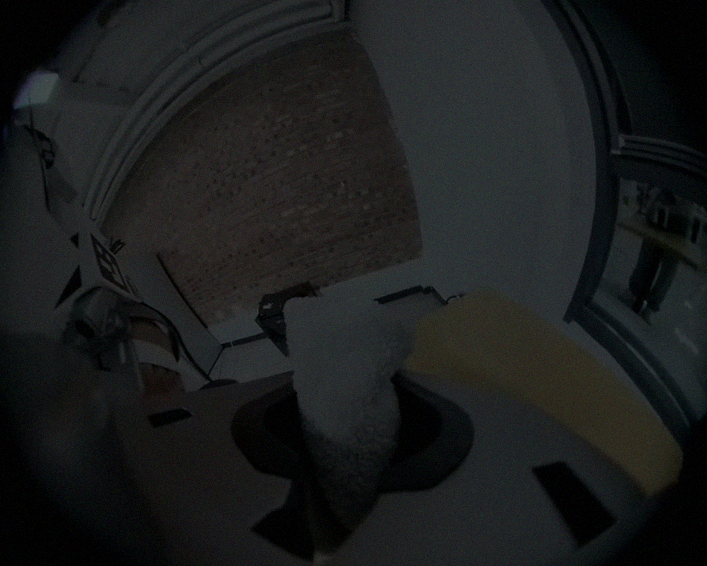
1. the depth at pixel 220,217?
109.9 centimetres
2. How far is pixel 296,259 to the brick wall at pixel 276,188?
58.7 centimetres
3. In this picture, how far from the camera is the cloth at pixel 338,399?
7.0 centimetres
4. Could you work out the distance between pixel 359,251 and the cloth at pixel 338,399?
134.7 centimetres
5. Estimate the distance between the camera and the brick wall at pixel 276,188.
105.8 centimetres
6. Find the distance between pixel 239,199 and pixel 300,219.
51.4 centimetres
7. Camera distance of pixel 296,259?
136.2 centimetres
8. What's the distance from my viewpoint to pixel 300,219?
119.4 centimetres
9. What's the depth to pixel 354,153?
98.3 centimetres
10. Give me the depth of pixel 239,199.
105.8 centimetres
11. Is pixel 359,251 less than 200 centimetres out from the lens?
Yes
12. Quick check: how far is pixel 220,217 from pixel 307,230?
75.5 centimetres
